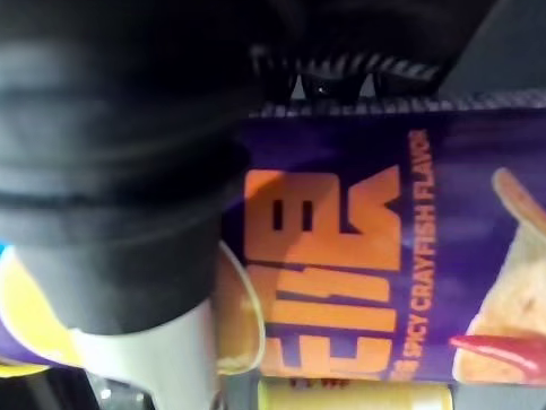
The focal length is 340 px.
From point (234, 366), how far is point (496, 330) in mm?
60

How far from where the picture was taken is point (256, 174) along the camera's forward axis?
0.074 metres

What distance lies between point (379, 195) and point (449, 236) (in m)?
0.016

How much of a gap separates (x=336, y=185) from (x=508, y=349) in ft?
0.172

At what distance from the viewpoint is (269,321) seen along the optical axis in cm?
7.5

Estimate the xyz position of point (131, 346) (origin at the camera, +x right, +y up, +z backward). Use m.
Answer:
(-0.026, -0.026, -0.059)

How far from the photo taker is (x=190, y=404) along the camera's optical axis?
2.66 inches

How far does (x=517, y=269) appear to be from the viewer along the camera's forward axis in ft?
0.231

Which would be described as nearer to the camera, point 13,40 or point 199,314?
point 13,40

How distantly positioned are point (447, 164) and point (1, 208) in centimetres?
7.9

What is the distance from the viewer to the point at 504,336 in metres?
0.072

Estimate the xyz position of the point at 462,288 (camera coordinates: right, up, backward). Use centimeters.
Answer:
(4.0, -1.8, -7.2)

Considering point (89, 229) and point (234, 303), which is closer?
point (89, 229)

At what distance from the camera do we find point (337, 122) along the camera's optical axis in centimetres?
7.8

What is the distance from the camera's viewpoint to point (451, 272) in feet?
0.232

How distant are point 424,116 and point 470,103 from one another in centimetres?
1.2

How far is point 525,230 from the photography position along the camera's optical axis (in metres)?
0.069

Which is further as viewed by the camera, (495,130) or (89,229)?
(495,130)

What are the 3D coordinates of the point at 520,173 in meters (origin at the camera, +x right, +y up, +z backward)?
(0.050, 0.006, -0.070)

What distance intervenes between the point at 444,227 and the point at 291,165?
3.4cm

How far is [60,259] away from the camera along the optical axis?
0.051 metres
